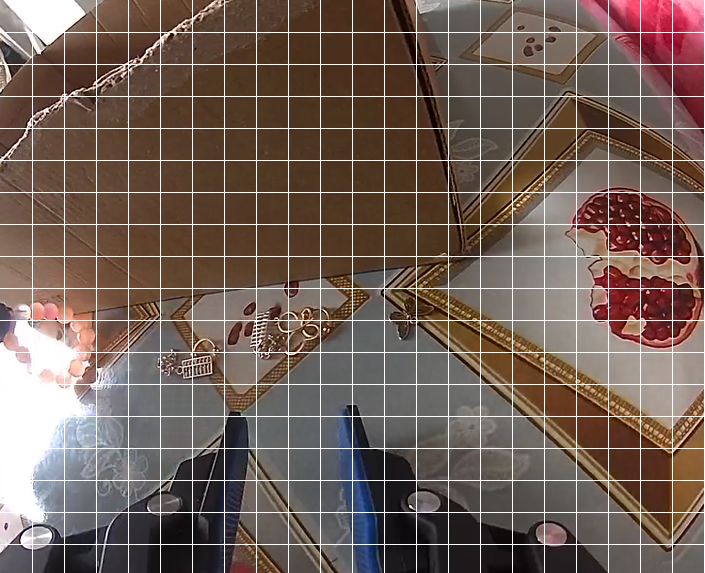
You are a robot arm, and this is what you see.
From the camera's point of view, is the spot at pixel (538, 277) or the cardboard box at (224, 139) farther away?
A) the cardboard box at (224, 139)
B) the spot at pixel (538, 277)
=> B
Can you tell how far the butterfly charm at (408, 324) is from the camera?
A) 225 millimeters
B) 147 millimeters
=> B
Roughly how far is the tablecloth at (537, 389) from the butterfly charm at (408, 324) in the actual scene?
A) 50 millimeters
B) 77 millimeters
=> A
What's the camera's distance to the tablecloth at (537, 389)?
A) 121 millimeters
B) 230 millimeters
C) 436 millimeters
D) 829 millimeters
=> A
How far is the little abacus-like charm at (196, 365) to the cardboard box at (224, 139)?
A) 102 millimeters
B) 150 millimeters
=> A
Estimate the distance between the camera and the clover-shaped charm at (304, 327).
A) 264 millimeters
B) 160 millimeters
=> B
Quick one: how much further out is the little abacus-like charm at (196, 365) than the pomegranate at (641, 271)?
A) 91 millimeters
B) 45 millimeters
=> B
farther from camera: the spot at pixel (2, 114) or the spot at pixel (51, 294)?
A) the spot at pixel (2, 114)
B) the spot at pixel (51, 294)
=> A
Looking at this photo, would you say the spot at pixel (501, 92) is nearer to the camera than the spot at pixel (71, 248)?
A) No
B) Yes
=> A
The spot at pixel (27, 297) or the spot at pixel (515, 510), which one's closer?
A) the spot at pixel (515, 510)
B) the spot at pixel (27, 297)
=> A
